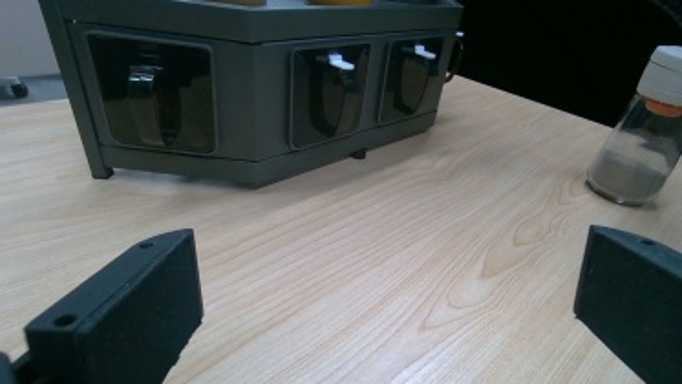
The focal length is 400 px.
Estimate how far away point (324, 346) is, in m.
0.24
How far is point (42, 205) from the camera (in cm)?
33.0
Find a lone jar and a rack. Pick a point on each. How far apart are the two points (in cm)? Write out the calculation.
Lone jar: pixel (657, 127), depth ≈ 39.5 cm
Rack: pixel (260, 81), depth ≈ 32.1 cm
Difference in the image plane ≈ 38.2 cm
Depth difference = 39.5 − 32.1 = 7.4 cm
Straight-line distance = √(difference in the image plane² + depth difference²) = √(38.2² + 7.4²) = 38.9 cm
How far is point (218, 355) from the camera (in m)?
0.23
